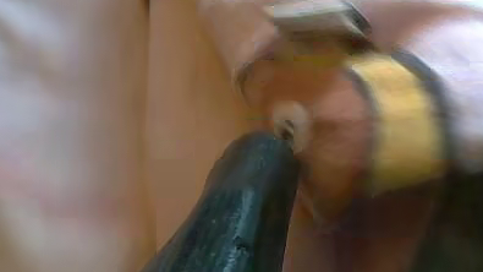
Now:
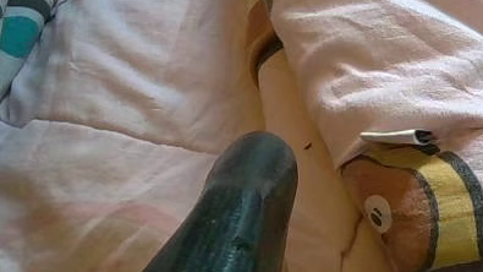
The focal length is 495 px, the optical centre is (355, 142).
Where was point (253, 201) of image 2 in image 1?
on the gripper
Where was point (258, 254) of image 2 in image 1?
on the gripper
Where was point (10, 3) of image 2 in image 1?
out of view
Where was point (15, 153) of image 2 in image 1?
out of view
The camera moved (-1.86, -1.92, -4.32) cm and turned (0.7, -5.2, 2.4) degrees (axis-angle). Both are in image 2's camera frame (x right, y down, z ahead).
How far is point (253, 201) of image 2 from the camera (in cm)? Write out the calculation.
Match in image 1: it moves with the camera, so can't triangulate
Depth by eye ~ 7.5 cm
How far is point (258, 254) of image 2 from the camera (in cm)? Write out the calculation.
Match in image 1: it moves with the camera, so can't triangulate
Depth by eye ~ 6.8 cm
